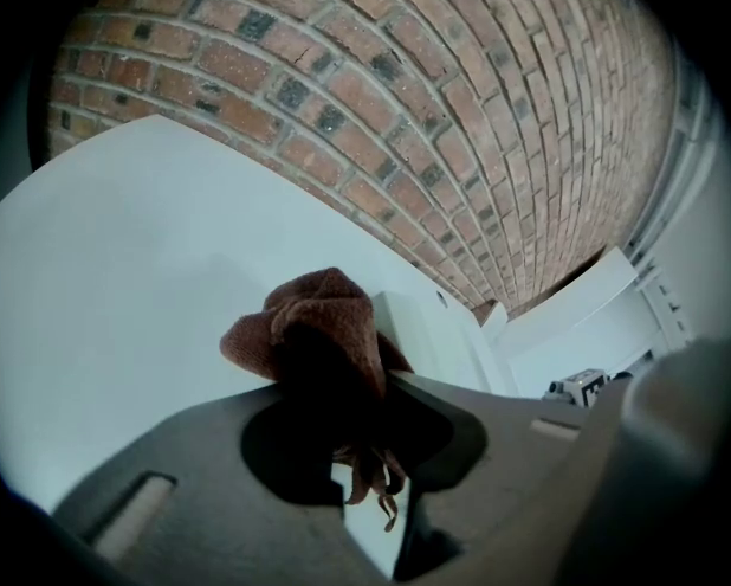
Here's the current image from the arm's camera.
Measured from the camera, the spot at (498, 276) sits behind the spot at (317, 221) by 16 inches.
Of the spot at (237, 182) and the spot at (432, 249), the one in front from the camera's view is the spot at (237, 182).
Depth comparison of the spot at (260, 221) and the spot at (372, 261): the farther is the spot at (372, 261).
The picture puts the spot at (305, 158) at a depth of 9 inches.
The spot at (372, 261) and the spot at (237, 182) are 9 inches apart.
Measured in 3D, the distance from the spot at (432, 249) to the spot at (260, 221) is 16 inches.
